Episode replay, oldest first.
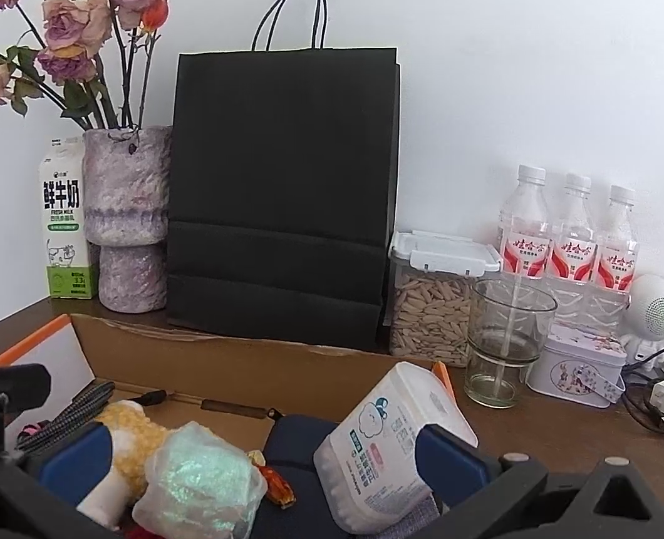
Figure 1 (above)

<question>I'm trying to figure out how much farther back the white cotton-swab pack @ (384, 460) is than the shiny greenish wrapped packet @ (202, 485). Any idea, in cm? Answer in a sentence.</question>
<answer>Subtracting the depth of the shiny greenish wrapped packet @ (202, 485) from that of the white cotton-swab pack @ (384, 460) gives 3.5 cm.</answer>
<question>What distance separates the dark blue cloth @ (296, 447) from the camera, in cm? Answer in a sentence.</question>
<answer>The distance from the camera to the dark blue cloth @ (296, 447) is 28.9 cm.</answer>
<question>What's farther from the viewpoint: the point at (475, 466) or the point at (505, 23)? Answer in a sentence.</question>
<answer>Measured from the camera, the farther of the point at (475, 466) and the point at (505, 23) is the point at (505, 23).</answer>
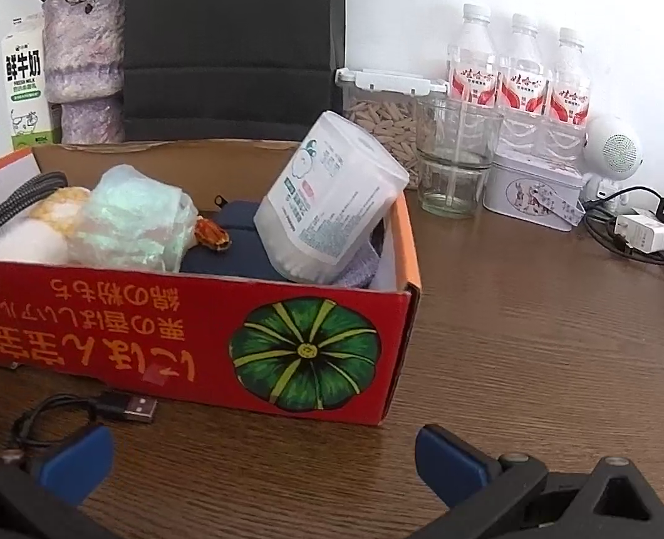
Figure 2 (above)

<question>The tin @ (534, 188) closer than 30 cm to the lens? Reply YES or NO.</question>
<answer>NO</answer>
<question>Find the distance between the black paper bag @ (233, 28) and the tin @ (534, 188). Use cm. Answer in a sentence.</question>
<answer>The segment joining the black paper bag @ (233, 28) and the tin @ (534, 188) has a length of 36.2 cm.</answer>
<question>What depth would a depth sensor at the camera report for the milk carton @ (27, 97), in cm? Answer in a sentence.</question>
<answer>Looking through the camera, the milk carton @ (27, 97) is about 53.0 cm away.</answer>
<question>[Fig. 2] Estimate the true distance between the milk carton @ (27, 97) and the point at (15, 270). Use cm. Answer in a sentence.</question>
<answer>The actual distance between the milk carton @ (27, 97) and the point at (15, 270) is close to 53.2 cm.</answer>
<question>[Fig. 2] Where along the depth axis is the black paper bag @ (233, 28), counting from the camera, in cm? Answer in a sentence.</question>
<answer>The range from the camera to the black paper bag @ (233, 28) is 45.7 cm.</answer>
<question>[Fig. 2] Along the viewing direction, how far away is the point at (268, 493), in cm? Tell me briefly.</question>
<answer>The depth of the point at (268, 493) is 16.4 cm.</answer>
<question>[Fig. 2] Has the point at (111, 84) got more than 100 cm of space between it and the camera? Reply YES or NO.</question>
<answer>NO</answer>
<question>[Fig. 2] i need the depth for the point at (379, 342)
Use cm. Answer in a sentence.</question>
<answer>The z-distance from the camera to the point at (379, 342) is 17.6 cm.</answer>
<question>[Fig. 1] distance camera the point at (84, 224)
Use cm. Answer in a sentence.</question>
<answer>Along the camera's viewing axis, the point at (84, 224) is 53.9 cm out.</answer>
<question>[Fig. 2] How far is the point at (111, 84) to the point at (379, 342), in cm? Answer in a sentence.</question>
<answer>Measured in 3D, the distance from the point at (111, 84) to the point at (379, 342) is 51.6 cm.</answer>
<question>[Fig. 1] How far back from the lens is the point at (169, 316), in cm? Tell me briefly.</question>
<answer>The point at (169, 316) is at a depth of 54.7 cm.</answer>
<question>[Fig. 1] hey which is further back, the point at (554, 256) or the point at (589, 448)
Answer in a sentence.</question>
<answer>Checking the point at (554, 256) against the point at (589, 448), the farther from the camera turns out to be the point at (554, 256).</answer>
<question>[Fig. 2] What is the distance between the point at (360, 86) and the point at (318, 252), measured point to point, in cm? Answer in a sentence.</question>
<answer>Between the point at (360, 86) and the point at (318, 252), the distance is 27.9 cm.</answer>
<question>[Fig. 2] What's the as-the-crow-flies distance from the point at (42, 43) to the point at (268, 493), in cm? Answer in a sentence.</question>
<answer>distance from the point at (42, 43) to the point at (268, 493) is roughly 64.8 cm</answer>
